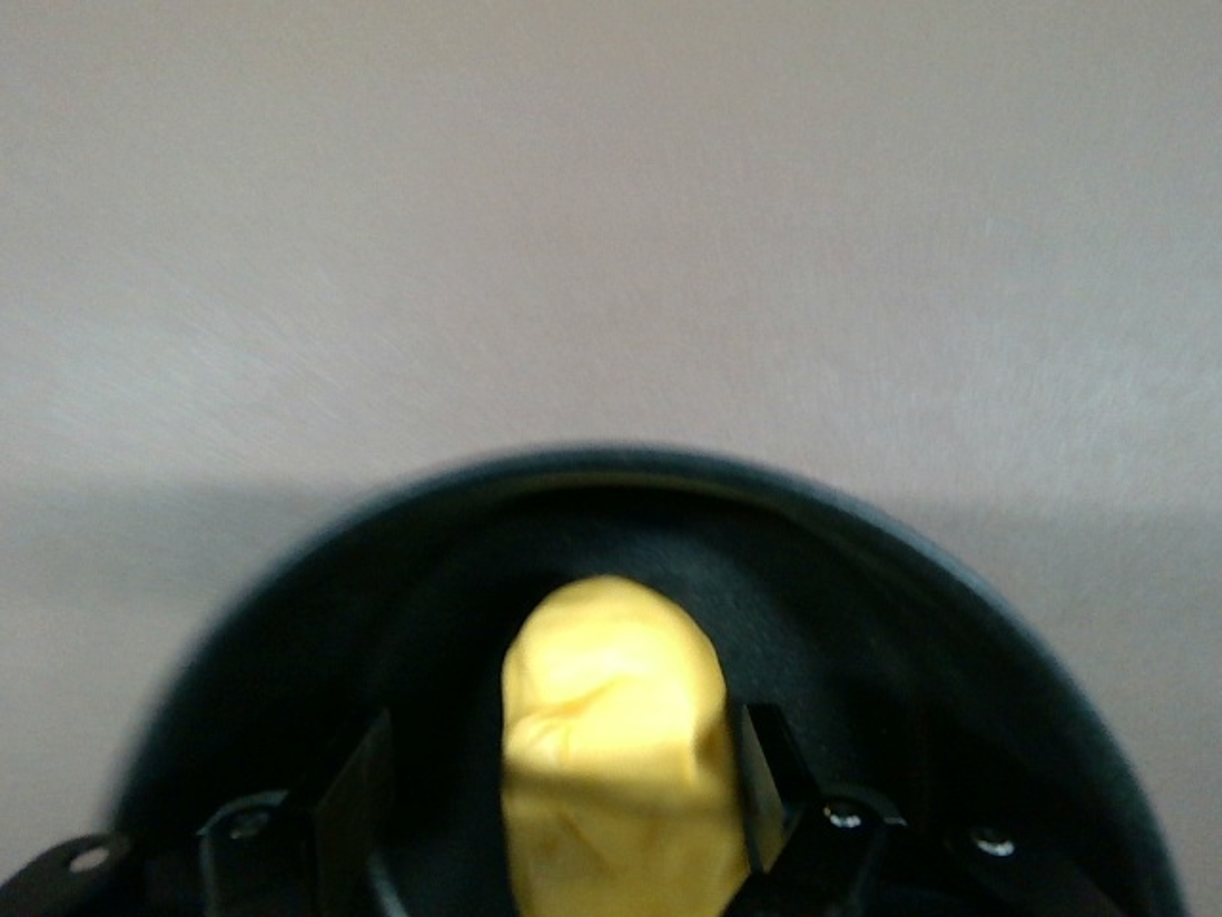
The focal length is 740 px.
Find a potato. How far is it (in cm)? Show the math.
Pixel: (615, 738)
Edge pixels: (503, 746), (734, 746)
Apparent size = 734 - 503 = 231 px
Real size: about 4.7 cm
Distance = focal length * real size / apparent size = 740 * 4.7 / 231 = 15.1 cm
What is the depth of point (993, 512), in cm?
19.1
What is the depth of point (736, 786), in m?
0.151
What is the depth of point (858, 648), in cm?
18.6
